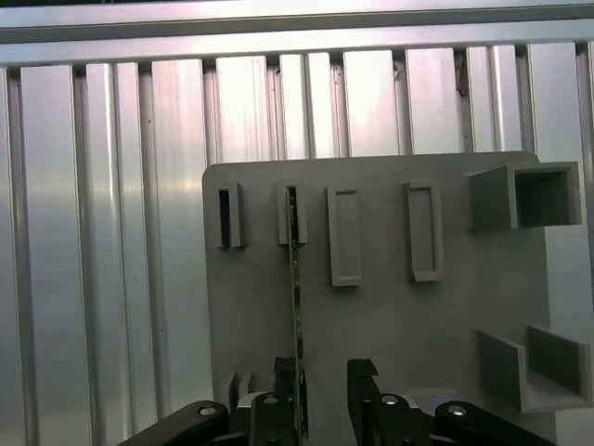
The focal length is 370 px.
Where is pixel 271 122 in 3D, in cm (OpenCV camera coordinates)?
(-1.5, -6.6, 23.0)

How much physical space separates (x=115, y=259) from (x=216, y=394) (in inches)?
4.00

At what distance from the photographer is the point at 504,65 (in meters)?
0.231

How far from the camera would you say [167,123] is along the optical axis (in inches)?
8.92

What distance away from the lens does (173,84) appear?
0.227 m

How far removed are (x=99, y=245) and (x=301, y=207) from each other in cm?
12.7

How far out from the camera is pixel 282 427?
3.82 inches

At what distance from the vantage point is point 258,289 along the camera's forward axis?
0.218 meters

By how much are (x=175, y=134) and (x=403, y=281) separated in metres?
0.165

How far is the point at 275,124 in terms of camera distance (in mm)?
230

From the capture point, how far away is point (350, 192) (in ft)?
0.692

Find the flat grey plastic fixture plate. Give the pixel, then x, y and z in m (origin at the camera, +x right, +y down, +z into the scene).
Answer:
(390,317), at (0.057, 0.053, 0.220)

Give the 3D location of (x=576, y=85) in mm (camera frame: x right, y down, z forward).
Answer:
(180, -92, 233)

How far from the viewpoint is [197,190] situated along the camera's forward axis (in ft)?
0.739

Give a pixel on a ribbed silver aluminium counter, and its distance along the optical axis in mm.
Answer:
(112, 233), 224 mm

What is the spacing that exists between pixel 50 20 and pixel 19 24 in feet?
0.060
